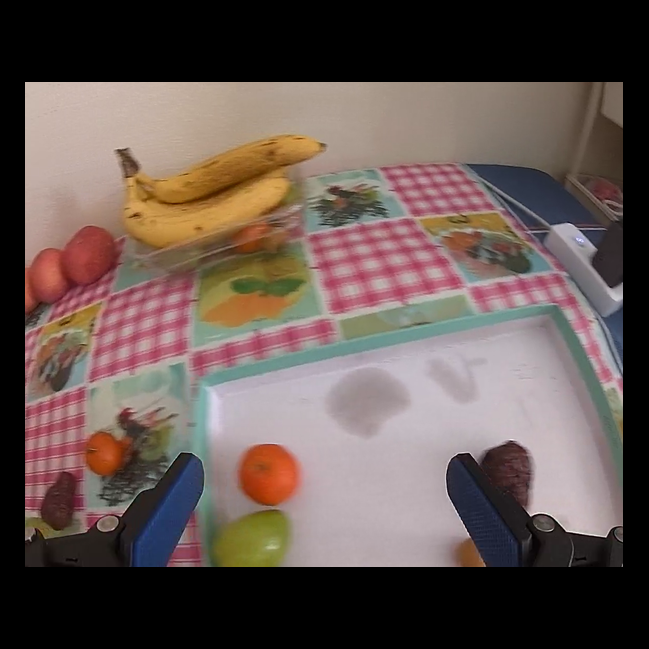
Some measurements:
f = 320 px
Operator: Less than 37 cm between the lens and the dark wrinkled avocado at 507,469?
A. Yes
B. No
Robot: A
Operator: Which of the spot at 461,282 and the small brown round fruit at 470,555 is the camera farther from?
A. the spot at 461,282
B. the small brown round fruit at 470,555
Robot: A
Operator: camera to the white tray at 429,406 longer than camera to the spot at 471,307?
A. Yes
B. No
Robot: B
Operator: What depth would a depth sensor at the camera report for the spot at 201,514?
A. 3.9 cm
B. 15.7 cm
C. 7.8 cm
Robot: B
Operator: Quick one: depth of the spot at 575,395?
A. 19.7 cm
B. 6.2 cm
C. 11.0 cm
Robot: A
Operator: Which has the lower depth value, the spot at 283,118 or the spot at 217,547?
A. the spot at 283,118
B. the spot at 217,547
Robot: B
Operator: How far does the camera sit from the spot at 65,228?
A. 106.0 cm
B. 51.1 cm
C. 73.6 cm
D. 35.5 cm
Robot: D
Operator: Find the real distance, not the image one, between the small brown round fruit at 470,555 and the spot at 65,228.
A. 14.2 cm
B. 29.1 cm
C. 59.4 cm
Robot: C
